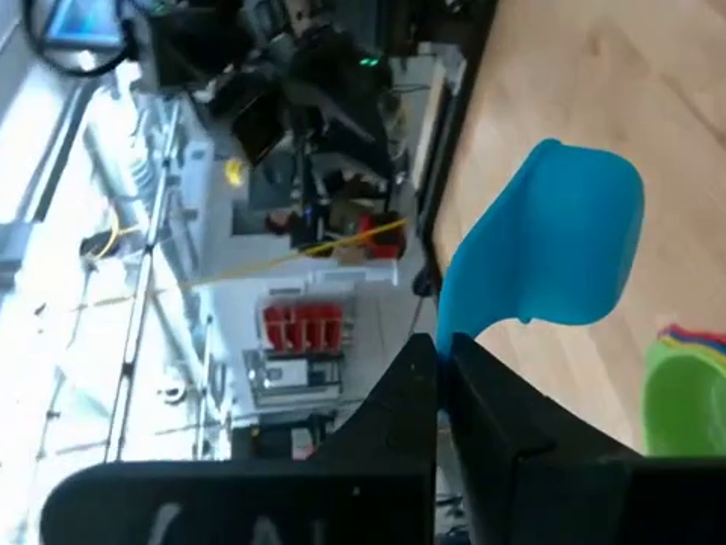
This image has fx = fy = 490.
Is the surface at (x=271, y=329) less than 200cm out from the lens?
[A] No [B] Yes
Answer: A
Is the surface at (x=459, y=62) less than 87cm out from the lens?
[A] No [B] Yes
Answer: B
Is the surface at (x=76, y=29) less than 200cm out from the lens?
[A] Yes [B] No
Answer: A
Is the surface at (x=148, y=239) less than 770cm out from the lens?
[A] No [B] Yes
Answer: B
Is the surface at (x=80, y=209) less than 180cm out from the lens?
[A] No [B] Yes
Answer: A
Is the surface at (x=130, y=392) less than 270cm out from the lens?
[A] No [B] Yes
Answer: A
